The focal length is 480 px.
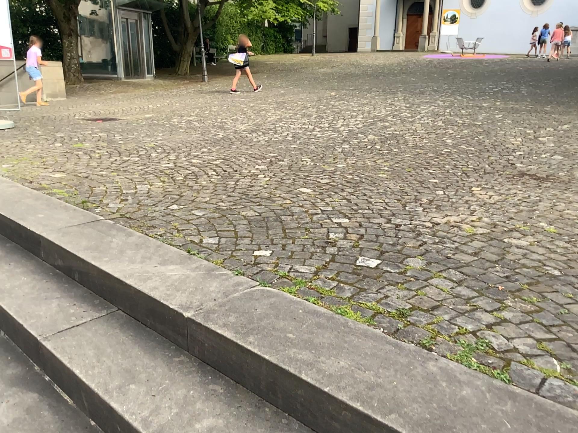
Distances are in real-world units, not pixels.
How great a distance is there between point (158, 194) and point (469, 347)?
241 centimetres

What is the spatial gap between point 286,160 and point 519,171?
2.09 m

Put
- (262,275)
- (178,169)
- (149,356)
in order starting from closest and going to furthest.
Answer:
1. (149,356)
2. (262,275)
3. (178,169)

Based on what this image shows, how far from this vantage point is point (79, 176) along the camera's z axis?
3816 millimetres

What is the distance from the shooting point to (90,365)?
160 centimetres

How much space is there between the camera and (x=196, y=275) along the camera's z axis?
1.98m

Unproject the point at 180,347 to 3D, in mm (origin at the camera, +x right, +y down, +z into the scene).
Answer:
(-369, 465, 1709)

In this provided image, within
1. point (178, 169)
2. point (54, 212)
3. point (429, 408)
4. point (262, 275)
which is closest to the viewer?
point (429, 408)

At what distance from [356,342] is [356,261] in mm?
734

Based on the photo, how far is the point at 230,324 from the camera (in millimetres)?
1576

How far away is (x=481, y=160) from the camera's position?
4652mm

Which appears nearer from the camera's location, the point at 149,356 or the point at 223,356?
the point at 223,356

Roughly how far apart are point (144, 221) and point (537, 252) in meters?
2.06

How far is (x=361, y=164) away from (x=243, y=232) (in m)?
2.03

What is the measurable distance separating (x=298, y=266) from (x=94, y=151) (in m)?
3.33

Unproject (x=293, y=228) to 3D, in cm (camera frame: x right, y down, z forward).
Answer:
(5, 6, 265)

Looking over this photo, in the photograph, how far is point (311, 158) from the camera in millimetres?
4488

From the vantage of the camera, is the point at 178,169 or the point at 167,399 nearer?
the point at 167,399

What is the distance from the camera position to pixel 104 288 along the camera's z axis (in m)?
2.07

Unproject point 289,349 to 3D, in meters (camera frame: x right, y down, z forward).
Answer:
(0.01, 0.40, 1.44)

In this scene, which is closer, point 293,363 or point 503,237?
point 293,363

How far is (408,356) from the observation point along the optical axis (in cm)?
140

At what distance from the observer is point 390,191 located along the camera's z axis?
346 centimetres
